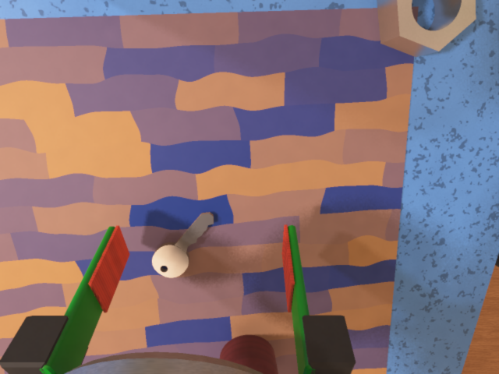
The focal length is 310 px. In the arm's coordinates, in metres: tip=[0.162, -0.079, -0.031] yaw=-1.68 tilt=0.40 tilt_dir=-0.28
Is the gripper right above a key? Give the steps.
Key: pixel (178, 249)
Going straight down, the gripper lands at: (205, 228)
Offset right in the image ≈ -0.014 m
Offset up in the image ≈ -0.012 m
Image right, in the arm's axes = (cos(yaw), sin(yaw)) = (cos(-1.68), sin(-1.68)) = (-0.109, -0.994)
Image up, in the arm's axes = (-sin(yaw), cos(yaw)) = (0.994, -0.109)
Move = offset right · image right + offset up · image up = -0.014 · (-0.109, -0.994) + (-0.012) · (0.994, -0.109) = (-0.010, 0.015) m
Goal = tip + move = (0.162, -0.079) + (-0.010, 0.015) = (0.152, -0.064) m
Distance to move = √((-0.010)² + 0.015²) = 0.018 m
Lined up (within 0.02 m)? 0.018 < 0.02, so yes
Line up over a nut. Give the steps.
Nut: pixel (419, 39)
Going straight down, the gripper lands at: (205, 228)
Offset right in the image ≈ 0.092 m
Offset up in the image ≈ 0.086 m
Image right, in the arm's axes = (cos(yaw), sin(yaw)) = (cos(-1.68), sin(-1.68)) = (-0.109, -0.994)
Image up, in the arm's axes = (-sin(yaw), cos(yaw)) = (0.994, -0.109)
Move = offset right · image right + offset up · image up = 0.092 · (-0.109, -0.994) + 0.086 · (0.994, -0.109) = (0.075, -0.101) m
Goal = tip + move = (0.162, -0.079) + (0.075, -0.101) = (0.237, -0.180) m
Distance to move = √(0.075² + (-0.101)²) = 0.126 m
Lined up already (within 0.02 m)? 0.126 ≥ 0.02, so no
